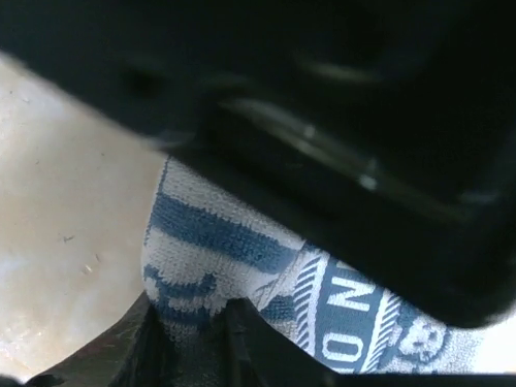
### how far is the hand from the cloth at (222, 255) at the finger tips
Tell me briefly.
Estimated at 3.3 cm.

